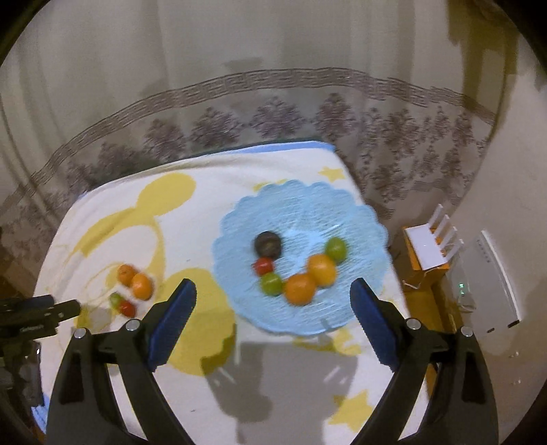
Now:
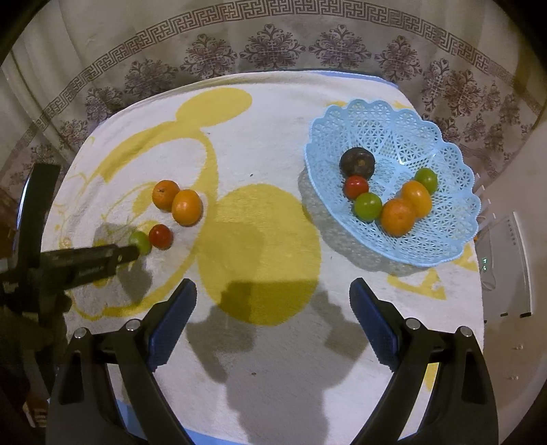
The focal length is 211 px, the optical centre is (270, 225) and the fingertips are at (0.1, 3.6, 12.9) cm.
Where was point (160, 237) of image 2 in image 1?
[126, 307]
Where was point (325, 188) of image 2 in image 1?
[235, 272]
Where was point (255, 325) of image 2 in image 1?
[190, 374]
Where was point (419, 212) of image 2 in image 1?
[321, 282]
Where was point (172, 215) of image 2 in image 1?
[132, 292]
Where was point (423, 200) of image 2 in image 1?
[326, 270]
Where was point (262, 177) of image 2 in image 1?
[197, 262]
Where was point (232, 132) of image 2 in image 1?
[178, 221]
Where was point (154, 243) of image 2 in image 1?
[122, 311]
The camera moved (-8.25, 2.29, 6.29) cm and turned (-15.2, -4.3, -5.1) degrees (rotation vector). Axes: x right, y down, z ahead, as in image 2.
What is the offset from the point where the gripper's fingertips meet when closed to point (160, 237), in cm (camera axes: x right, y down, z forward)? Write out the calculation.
Same point in image 1: (126, 307)
Lens distortion: too large to triangulate
Depth by eye ≈ 21.6 cm
Right of the camera ≈ -12.5 cm
Down from the camera ≈ 1.4 cm
Offset = (right, down, depth) − fingertips = (-12.5, 1.4, 21.6) − (0.1, 3.6, 12.9) = (-12.6, -2.2, 8.7) cm
Would the fingertips close on that exact spot? no
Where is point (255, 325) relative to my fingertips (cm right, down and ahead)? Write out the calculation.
Same point in image 1: (190, 374)
Lens distortion: too large to triangulate
Depth by eye ≈ 18.9 cm
Right of the camera ≈ -1.4 cm
Down from the camera ≈ 9.8 cm
Offset = (right, down, depth) − fingertips = (-1.4, 9.8, 18.9) − (0.1, 3.6, 12.9) = (-1.5, 6.2, 6.0) cm
Would the fingertips close on that exact spot? no
